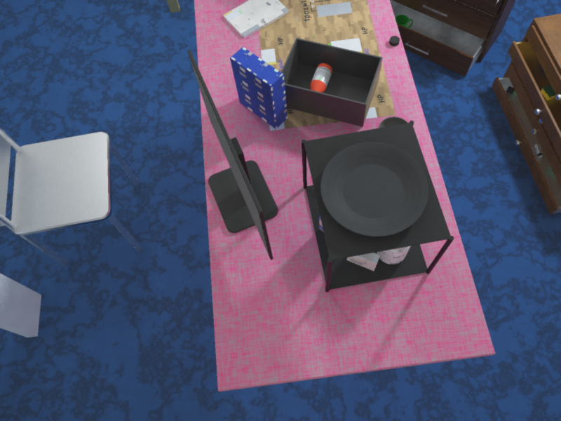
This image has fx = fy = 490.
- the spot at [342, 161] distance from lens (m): 1.3
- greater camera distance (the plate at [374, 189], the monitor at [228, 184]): monitor
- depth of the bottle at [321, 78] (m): 1.7
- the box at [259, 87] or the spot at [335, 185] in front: spot at [335, 185]
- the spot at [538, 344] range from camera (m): 2.1
